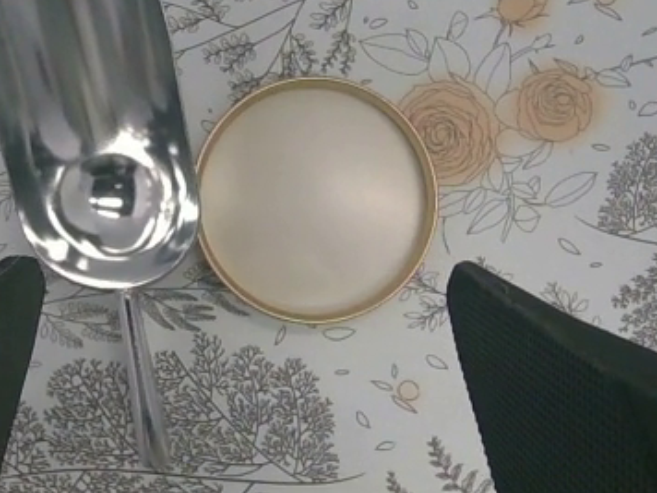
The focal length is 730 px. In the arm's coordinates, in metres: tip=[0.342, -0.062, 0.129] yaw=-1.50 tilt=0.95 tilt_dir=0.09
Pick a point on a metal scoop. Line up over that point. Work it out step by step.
Metal scoop: pixel (78, 58)
Where the gripper would land: (253, 261)
Error right in the image ≈ -0.051 m
Error up in the image ≈ 0.061 m
Image right, in the arm's axes = (cos(yaw), sin(yaw)) = (cos(-1.50), sin(-1.50)) = (0.071, -0.997)
Image up, in the arm's axes = (-sin(yaw), cos(yaw)) = (0.997, 0.071)
Move = error right × image right + error up × image up = -0.051 × (0.071, -0.997) + 0.061 × (0.997, 0.071) = (0.057, 0.055) m
Target = tip + move = (0.342, -0.062) + (0.057, 0.055) = (0.399, -0.007) m
Length of the move = √(0.057² + 0.055²) = 0.079 m
Lined up to begin with (within 0.02 m)? 0.079 ≥ 0.02, so no
